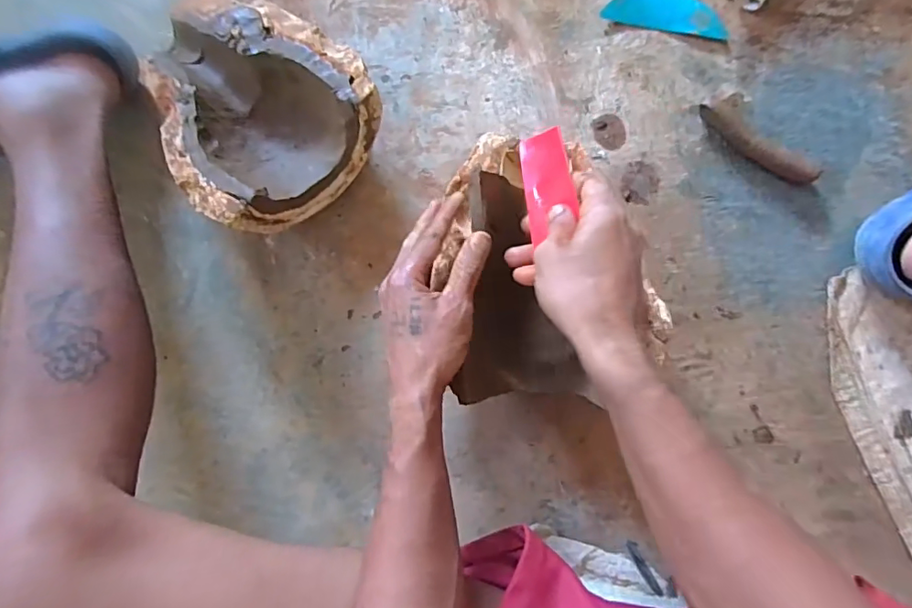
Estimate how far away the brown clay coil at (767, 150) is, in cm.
48.7
